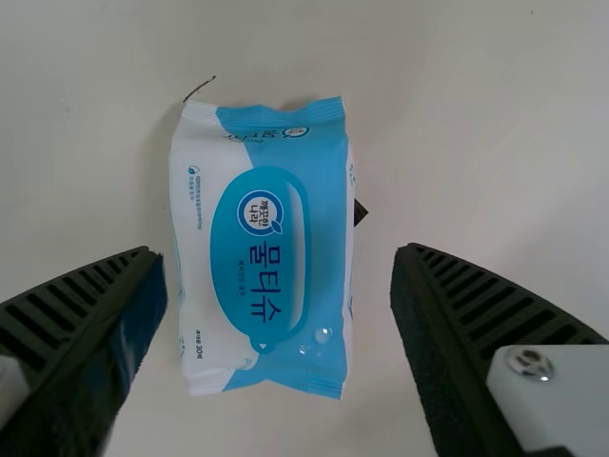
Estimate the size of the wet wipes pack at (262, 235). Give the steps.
True size: about 13.1 cm
Opposite edges: (262, 106), (262, 380)
Size in the image = 380 - 106 = 274 px
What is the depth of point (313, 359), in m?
0.168
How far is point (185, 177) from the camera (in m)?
0.159
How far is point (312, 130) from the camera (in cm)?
16.3
